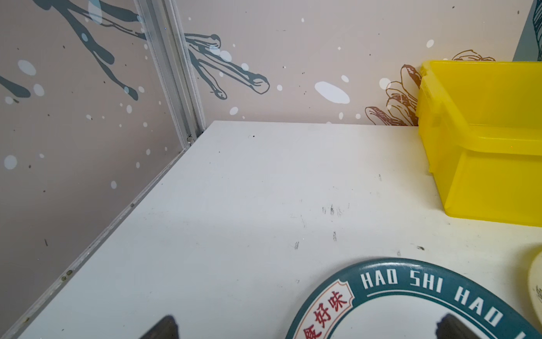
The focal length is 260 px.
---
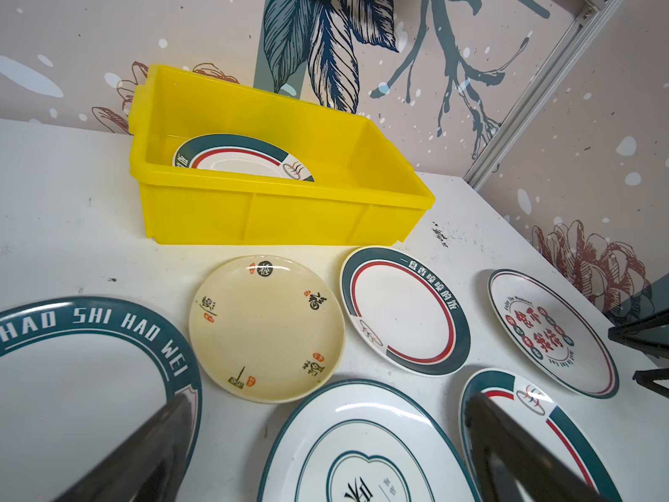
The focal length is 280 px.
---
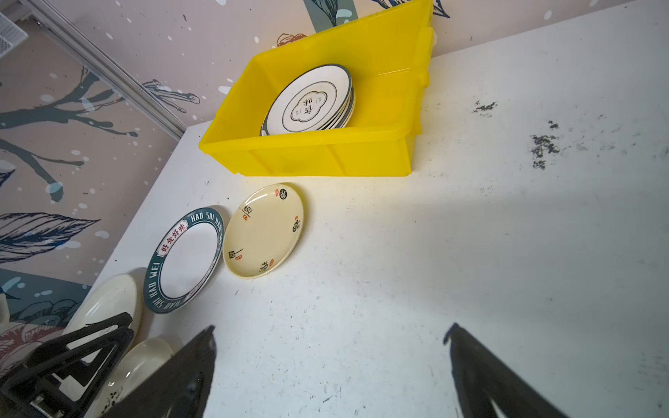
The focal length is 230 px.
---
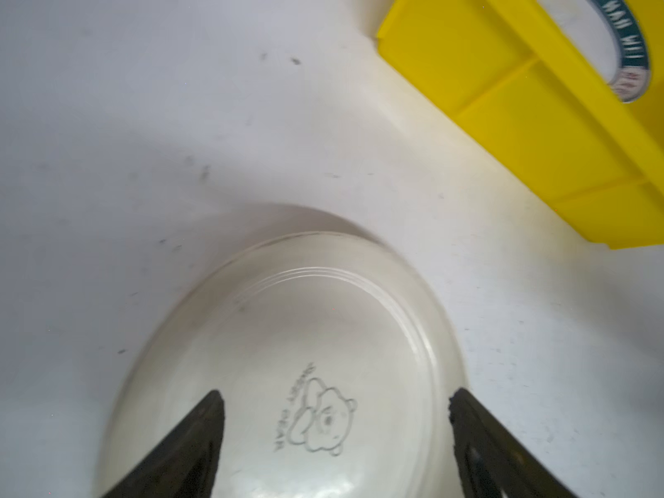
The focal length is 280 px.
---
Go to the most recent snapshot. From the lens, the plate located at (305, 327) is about 176 mm away.
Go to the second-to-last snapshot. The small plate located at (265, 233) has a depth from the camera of 382 mm.
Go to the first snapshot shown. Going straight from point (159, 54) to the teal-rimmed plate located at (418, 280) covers 474 mm.
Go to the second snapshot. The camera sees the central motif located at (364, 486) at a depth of 225 mm.
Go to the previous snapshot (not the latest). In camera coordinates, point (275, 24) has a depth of 456 mm.
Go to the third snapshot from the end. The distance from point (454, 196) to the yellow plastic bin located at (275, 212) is 529 mm.
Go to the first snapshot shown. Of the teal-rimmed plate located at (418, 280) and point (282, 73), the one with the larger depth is point (282, 73).
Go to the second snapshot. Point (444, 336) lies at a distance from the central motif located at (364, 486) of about 191 mm.
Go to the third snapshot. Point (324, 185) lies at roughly 383 mm from the camera.
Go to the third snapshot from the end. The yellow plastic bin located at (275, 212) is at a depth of 323 mm.
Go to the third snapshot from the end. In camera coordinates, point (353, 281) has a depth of 364 mm.
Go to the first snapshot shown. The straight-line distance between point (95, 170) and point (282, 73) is 305 mm.
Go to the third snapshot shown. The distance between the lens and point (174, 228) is 468 mm.
